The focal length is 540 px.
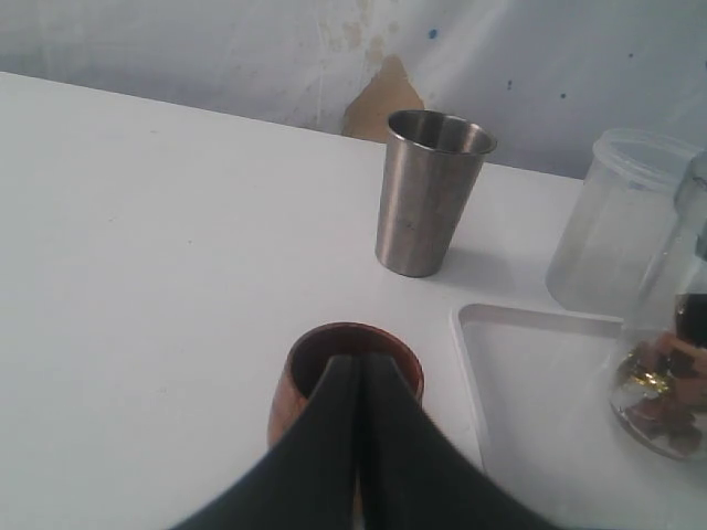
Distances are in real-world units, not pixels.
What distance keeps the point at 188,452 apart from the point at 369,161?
18.04 inches

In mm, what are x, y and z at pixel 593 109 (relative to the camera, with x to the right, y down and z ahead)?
(328, -178, 743)

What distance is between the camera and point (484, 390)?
369 mm

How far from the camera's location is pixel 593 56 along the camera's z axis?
70.9 cm

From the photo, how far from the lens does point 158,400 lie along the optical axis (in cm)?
32.3

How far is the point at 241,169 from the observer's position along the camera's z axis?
0.61 m

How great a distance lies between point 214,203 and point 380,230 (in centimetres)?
17.3

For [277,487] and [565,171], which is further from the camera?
[565,171]

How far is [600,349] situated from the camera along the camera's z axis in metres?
0.43

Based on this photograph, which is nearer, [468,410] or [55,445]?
[55,445]

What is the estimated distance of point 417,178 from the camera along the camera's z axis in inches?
16.23

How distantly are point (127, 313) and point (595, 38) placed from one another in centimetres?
64.2

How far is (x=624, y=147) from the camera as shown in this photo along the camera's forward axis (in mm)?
449

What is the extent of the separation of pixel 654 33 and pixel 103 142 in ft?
2.21

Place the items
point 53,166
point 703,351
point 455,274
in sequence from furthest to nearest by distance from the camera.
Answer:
point 53,166
point 455,274
point 703,351

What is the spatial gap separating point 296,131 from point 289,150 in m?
0.07

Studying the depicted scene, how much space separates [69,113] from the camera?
26.17 inches

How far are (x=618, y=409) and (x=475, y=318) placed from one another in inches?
4.50

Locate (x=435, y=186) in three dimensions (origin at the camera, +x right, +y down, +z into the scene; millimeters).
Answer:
(64, -42, 413)

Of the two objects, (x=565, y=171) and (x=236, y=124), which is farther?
(x=565, y=171)

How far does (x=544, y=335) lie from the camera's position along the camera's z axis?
0.43 metres

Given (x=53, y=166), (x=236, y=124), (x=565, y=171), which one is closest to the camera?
(x=53, y=166)

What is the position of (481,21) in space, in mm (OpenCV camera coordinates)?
(167, -284, 707)
